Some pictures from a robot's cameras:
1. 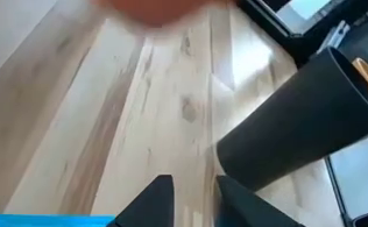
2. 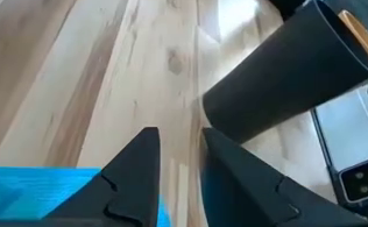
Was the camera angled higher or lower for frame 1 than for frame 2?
higher
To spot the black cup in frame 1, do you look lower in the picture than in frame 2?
yes
